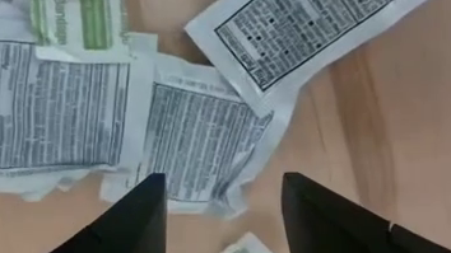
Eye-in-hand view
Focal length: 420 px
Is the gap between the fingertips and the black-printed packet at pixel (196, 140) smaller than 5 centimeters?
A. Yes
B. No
A
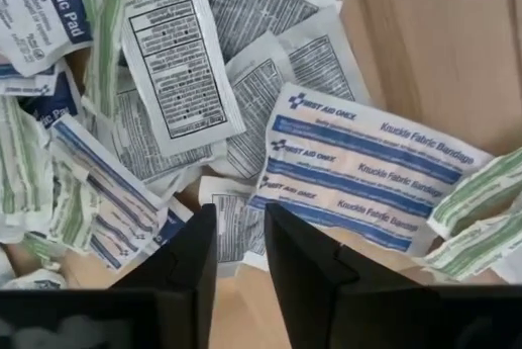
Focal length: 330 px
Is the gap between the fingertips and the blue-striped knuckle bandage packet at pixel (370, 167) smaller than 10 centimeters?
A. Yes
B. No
A
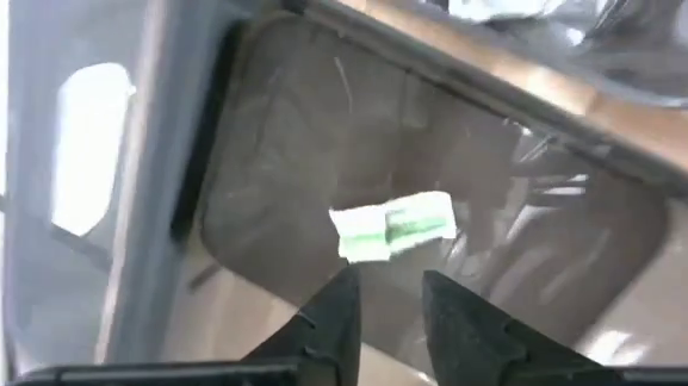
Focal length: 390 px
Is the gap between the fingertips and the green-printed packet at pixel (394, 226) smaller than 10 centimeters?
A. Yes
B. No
A
